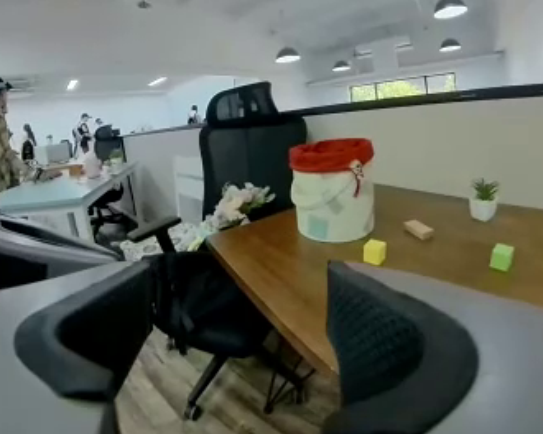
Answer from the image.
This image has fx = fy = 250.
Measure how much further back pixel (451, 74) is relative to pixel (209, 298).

3.61 m

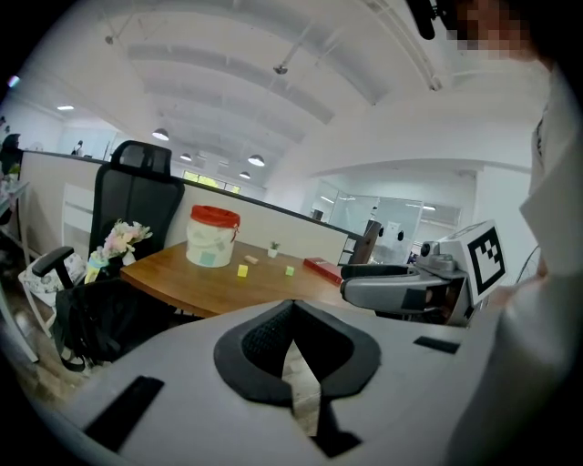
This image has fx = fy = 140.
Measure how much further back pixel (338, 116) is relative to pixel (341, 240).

1.39 m

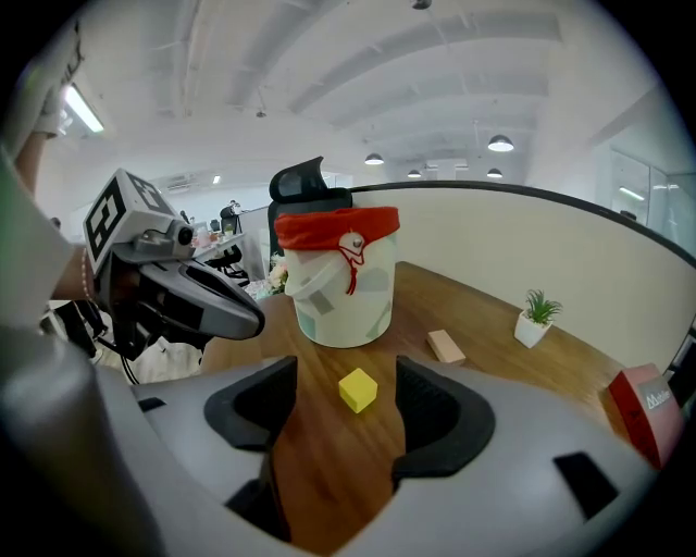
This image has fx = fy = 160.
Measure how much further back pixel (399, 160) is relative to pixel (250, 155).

2.00 m

